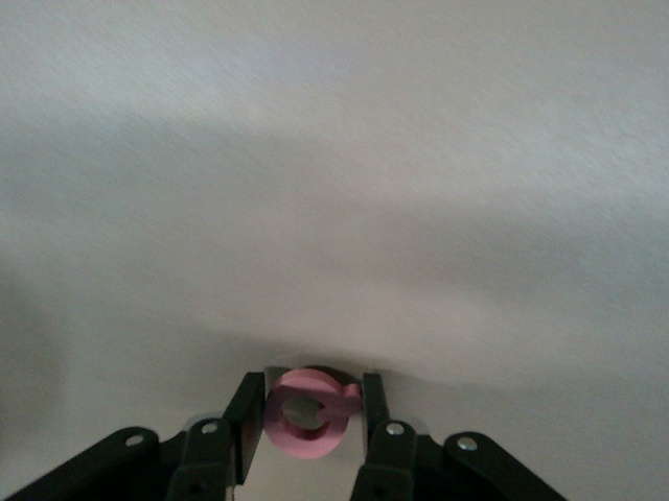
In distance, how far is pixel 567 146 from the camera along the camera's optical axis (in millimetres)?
137

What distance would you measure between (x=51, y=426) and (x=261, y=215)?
136mm

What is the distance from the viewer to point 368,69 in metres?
0.137

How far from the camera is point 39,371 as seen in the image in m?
0.172

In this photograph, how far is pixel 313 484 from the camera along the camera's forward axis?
0.173m

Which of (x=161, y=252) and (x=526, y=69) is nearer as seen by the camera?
(x=526, y=69)

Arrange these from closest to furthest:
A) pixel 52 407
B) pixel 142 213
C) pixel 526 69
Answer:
pixel 526 69, pixel 142 213, pixel 52 407

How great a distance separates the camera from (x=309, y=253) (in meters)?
0.152

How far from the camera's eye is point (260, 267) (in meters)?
0.154

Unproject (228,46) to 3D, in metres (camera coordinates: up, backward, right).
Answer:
(0.072, -0.139, -0.038)

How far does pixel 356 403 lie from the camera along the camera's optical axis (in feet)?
0.490

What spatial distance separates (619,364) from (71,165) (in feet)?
0.724

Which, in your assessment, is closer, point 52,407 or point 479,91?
point 479,91

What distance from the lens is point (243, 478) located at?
0.126m

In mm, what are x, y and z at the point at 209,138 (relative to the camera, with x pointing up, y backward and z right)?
(42, -146, -46)

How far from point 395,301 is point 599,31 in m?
0.111

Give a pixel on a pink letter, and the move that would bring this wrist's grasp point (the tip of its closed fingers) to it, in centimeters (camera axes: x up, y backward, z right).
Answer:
(307, 413), offset (-0.2, 0.1, -0.2)

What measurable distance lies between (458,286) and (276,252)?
0.226 feet
